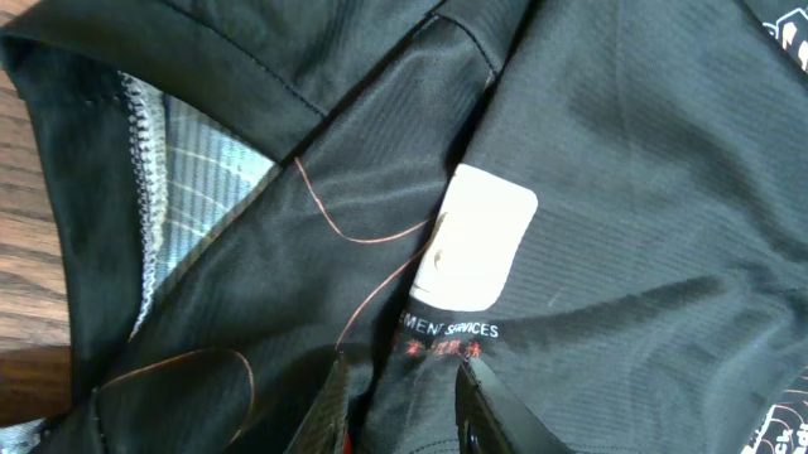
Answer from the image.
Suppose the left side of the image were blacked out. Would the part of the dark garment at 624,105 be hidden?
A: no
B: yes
A
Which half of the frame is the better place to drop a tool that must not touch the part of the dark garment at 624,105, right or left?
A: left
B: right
A
